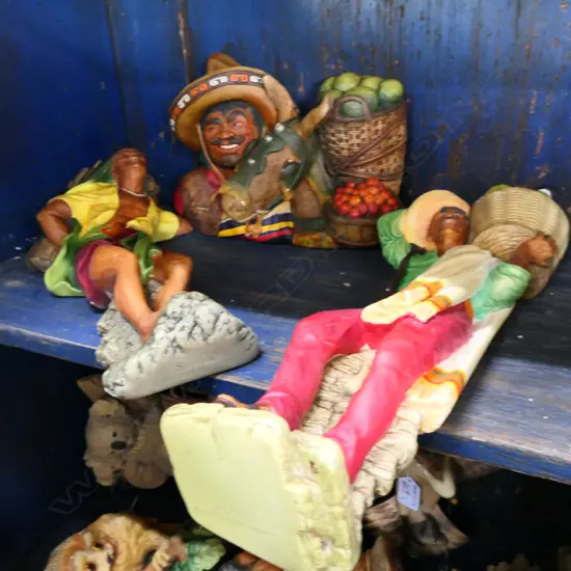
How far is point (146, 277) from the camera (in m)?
0.636
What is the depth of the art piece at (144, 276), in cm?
69.4
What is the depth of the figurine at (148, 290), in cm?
69.4
